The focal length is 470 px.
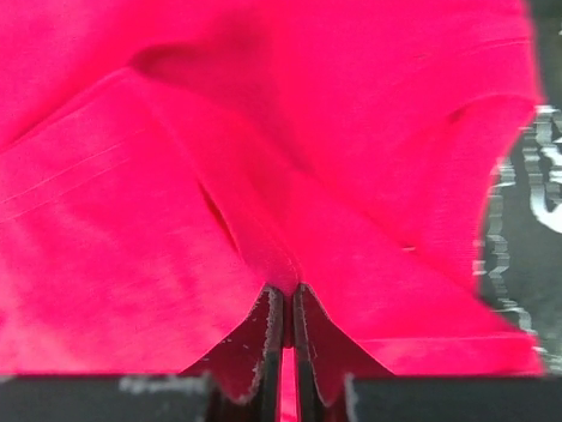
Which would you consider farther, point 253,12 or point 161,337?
point 161,337

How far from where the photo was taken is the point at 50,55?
0.544ft

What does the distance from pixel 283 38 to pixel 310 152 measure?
0.041 m

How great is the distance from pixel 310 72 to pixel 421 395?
0.505ft

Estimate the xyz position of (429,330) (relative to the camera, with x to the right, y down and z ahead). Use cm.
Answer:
(5.9, 4.7, 18.1)

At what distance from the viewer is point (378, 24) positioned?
171mm

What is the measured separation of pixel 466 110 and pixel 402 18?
4.1 centimetres

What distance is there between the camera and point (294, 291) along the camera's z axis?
5.33 inches

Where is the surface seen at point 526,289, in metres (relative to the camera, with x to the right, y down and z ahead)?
(0.109, 0.035, 0.202)

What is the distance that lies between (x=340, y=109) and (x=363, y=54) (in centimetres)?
2.1

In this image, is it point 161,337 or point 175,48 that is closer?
point 175,48

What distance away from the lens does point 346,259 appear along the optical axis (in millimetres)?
177

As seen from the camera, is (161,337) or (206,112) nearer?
(206,112)

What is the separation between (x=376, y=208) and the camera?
17.8cm

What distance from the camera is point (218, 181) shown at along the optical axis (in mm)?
165

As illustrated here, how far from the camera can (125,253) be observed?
17.9 centimetres

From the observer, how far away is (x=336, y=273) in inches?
6.93

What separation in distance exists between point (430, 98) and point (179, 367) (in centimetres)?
14.6

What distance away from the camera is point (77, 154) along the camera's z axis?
171mm

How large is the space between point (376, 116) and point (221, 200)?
6.5 centimetres

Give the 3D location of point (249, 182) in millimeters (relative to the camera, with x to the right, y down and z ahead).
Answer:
(-11, -10, 170)
